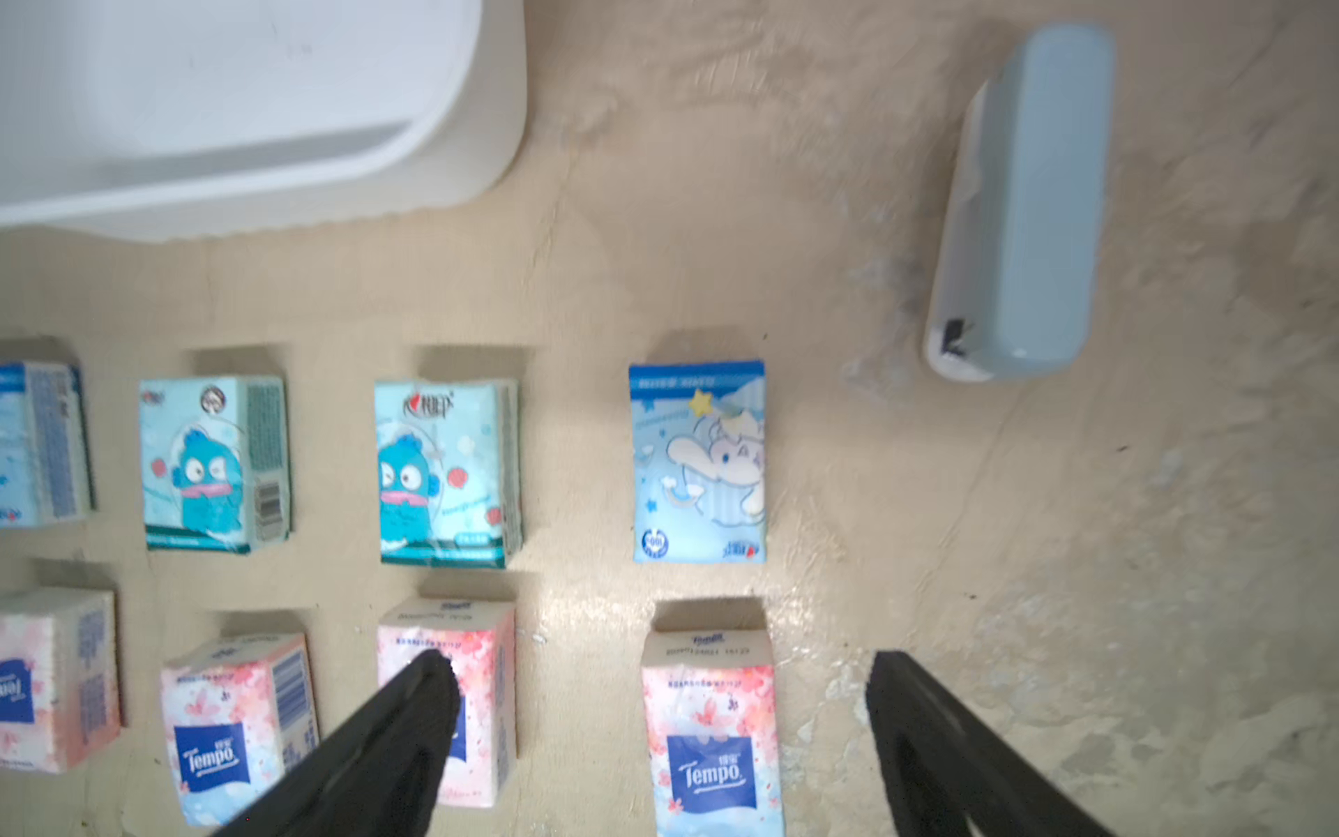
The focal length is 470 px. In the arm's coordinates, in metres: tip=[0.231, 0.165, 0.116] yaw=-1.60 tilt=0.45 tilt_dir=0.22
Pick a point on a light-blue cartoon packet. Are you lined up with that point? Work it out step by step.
Light-blue cartoon packet: pixel (699, 411)
Where the gripper would land: (692, 550)
Error right in the image ~ 0.003 m
Error up in the image ~ 0.050 m
Image right, in the arm's axes = (cos(yaw), sin(yaw)) = (cos(-1.60), sin(-1.60)) = (-0.029, -1.000)
Image up, in the arm's axes = (-sin(yaw), cos(yaw)) = (1.000, -0.029)
Move = error right * image right + error up * image up = 0.003 * (-0.029, -1.000) + 0.050 * (1.000, -0.029) = (0.050, -0.004) m
New position = tip + move = (0.231, 0.165) + (0.050, -0.004) = (0.281, 0.161) m
Length of the move = sqrt(0.050**2 + (-0.004)**2) = 0.050 m
Lined up (within 0.02 m)? 0.050 >= 0.02, so no
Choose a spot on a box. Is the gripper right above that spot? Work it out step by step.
Box: pixel (211, 423)
Where the gripper would land: (692, 550)
Error right in the image ~ -0.209 m
Error up in the image ~ 0.044 m
Image right, in the arm's axes = (cos(yaw), sin(yaw)) = (cos(-1.60), sin(-1.60)) = (-0.029, -1.000)
Image up, in the arm's axes = (-sin(yaw), cos(yaw)) = (1.000, -0.029)
Move = error right * image right + error up * image up = -0.209 * (-0.029, -1.000) + 0.044 * (1.000, -0.029) = (0.050, 0.208) m
New position = tip + move = (0.231, 0.165) + (0.050, 0.208) = (0.281, 0.373) m
Length of the move = sqrt(0.050**2 + 0.208**2) = 0.214 m
Lined up (within 0.02 m)? 0.214 >= 0.02, so no
